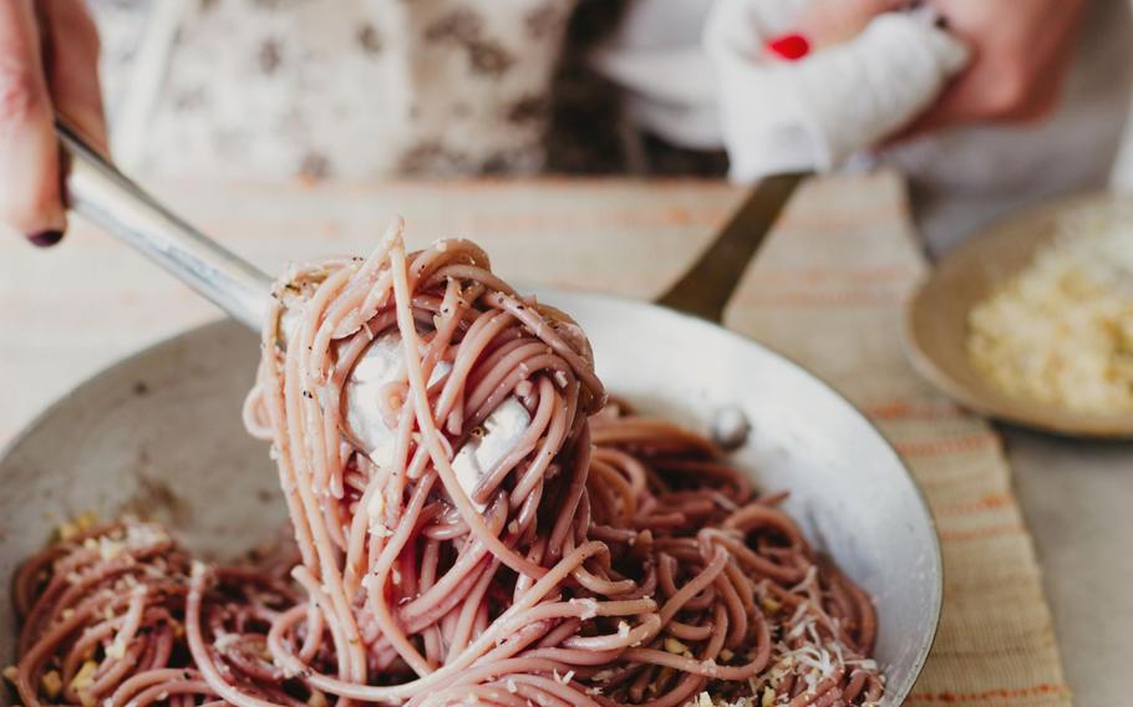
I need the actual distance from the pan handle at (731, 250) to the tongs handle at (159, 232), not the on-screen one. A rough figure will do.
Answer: 21 centimeters
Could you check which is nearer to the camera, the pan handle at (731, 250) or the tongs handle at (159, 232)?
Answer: the tongs handle
